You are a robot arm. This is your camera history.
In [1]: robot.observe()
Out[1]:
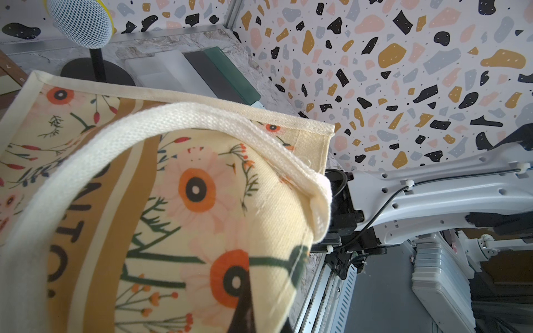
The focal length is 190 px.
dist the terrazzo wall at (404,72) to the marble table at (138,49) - 727 mm
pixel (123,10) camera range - 434 mm
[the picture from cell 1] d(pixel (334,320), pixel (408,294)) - 415 mm
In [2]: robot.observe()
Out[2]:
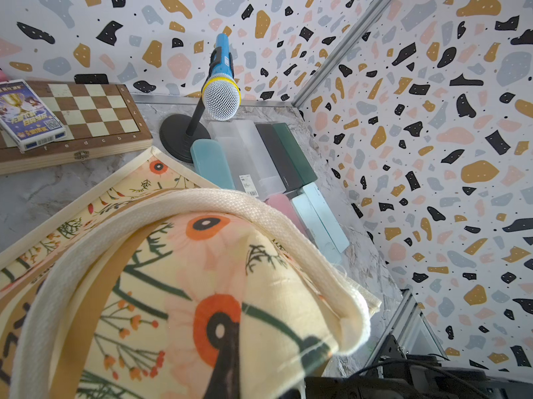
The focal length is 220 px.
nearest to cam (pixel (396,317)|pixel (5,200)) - pixel (5,200)
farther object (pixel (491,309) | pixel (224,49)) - pixel (491,309)
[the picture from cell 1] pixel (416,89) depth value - 563 mm
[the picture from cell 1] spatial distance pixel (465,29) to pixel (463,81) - 120 mm
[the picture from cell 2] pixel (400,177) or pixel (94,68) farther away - pixel (400,177)
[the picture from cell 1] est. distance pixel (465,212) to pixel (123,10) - 713 mm
